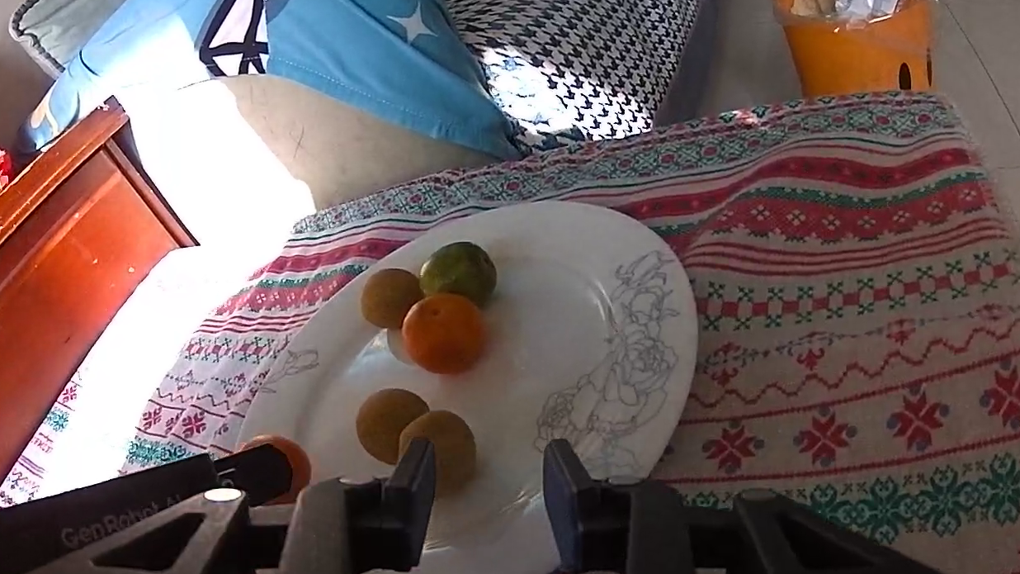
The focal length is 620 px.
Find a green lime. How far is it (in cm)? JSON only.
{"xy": [460, 269], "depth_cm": 25.6}
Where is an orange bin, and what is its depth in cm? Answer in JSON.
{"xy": [860, 56], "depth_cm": 50.5}
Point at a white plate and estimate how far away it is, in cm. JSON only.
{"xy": [589, 314], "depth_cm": 23.3}
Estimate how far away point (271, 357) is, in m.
0.32
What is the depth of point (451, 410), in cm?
23.3
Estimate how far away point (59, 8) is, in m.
0.57
